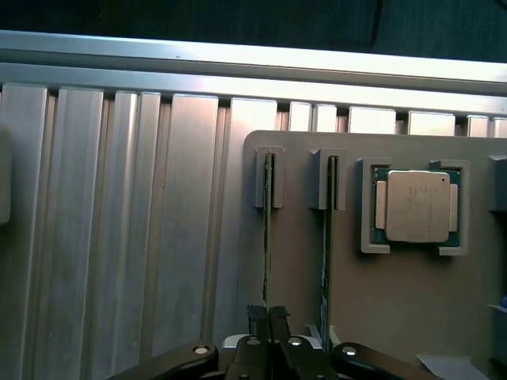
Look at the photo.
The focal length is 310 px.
Operator: Measure the width of the square metal-topped processor at (417, 205) from the image.
a. 21 millimeters b. 38 millimeters c. 11 millimeters
Robot: b
